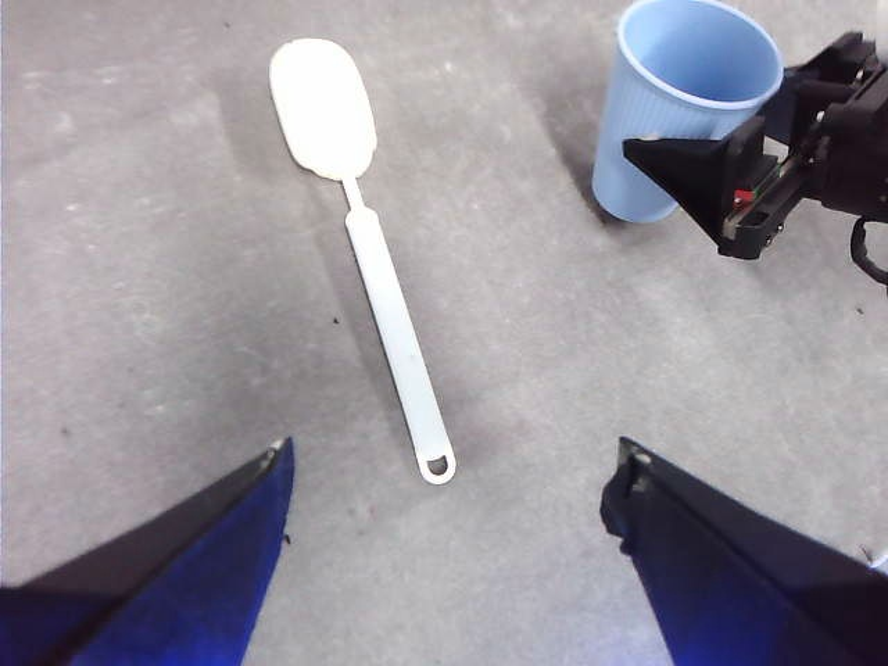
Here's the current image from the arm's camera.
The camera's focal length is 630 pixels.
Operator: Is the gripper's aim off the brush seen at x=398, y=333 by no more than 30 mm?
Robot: Nope.
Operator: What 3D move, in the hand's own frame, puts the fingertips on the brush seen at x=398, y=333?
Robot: Left: 33 mm, down: 55 mm, forward: 231 mm.
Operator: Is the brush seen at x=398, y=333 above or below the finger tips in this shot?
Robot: Above.
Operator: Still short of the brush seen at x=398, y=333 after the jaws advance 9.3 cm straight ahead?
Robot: Yep.
